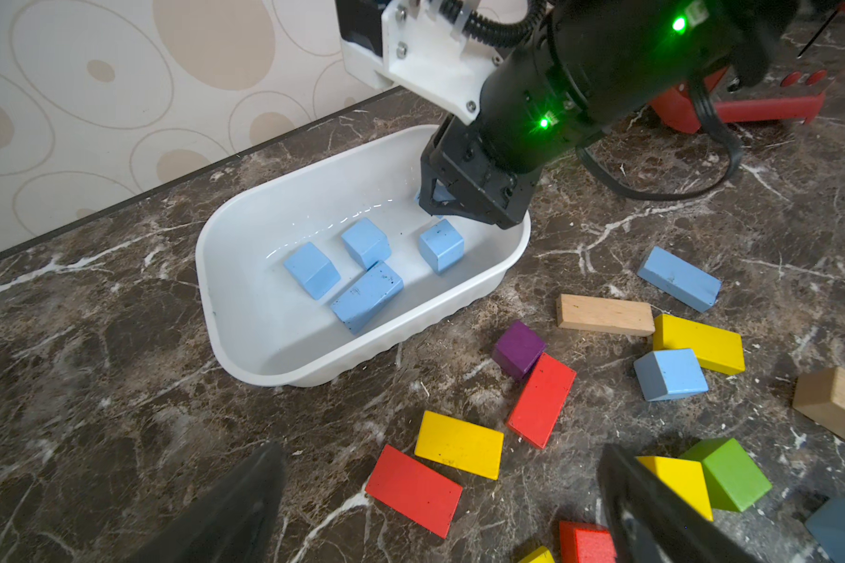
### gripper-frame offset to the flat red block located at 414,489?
left by 0.019 m / down by 0.124 m / forward by 0.067 m

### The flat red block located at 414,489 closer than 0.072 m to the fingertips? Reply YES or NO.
NO

